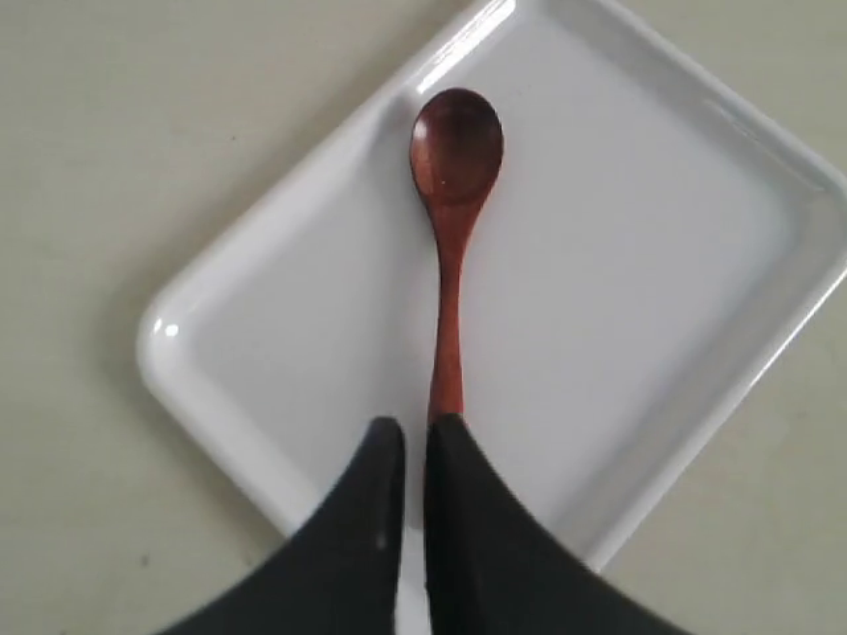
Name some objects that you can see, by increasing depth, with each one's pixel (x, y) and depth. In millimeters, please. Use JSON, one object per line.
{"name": "brown wooden spoon", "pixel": [457, 146], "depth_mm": 266}
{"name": "white rectangular tray", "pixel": [647, 241], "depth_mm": 272}

